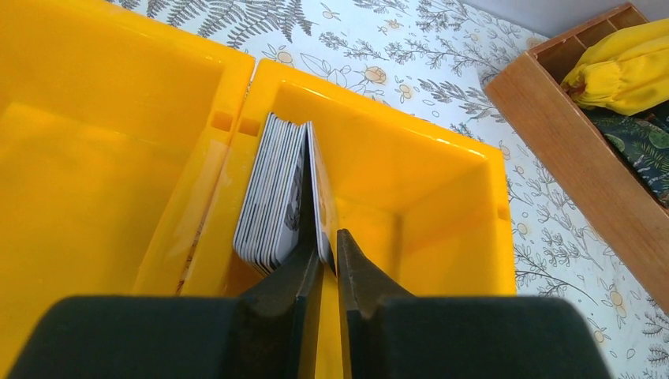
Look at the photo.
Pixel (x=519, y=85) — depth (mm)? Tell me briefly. Pixel (x=519, y=85) appears at a camera distance of 283 millimetres.
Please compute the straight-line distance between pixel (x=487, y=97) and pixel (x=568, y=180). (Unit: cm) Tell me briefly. The direct distance between pixel (x=487, y=97) and pixel (x=568, y=180) works out to 10.0 centimetres.
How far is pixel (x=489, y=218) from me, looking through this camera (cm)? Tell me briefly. Pixel (x=489, y=218) sits 14.9 centimetres from the camera.
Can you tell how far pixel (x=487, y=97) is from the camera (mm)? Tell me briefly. The range from the camera to pixel (x=487, y=97) is 310 millimetres.
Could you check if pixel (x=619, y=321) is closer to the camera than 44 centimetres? Yes.
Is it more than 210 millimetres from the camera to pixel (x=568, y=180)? Yes.
